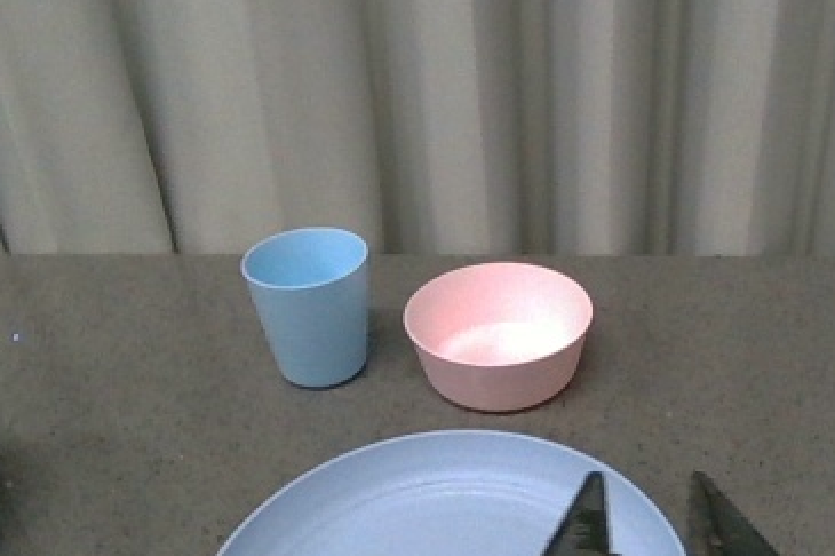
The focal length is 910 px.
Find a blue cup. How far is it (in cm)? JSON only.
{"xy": [328, 307], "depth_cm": 54.5}
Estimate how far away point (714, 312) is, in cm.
66.1
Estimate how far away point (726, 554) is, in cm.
8.4
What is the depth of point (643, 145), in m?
0.714
